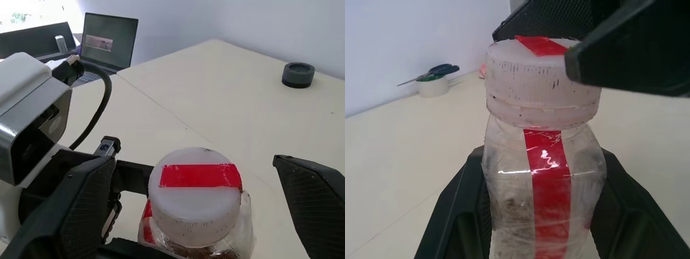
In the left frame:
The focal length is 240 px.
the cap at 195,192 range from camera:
9.6 centimetres
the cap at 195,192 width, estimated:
3.7 centimetres
